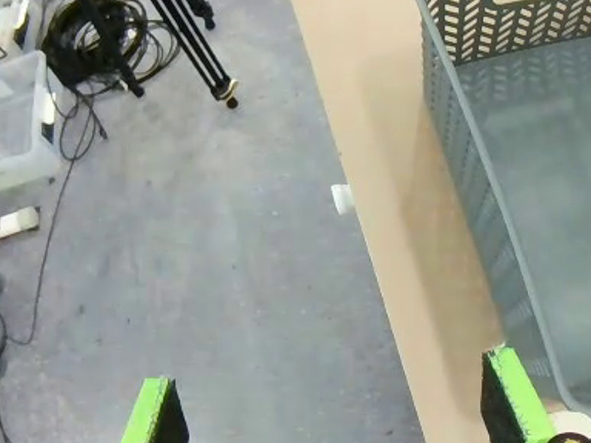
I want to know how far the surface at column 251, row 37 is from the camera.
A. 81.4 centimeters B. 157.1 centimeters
B
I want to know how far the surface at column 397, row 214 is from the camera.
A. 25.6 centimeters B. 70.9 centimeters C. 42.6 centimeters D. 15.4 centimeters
C
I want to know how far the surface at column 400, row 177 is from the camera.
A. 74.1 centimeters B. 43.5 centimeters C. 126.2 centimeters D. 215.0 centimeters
B
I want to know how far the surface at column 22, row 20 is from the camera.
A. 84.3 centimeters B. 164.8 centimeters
B
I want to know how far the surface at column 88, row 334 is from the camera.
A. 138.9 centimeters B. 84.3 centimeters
A
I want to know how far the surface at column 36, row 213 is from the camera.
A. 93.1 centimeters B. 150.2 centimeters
B
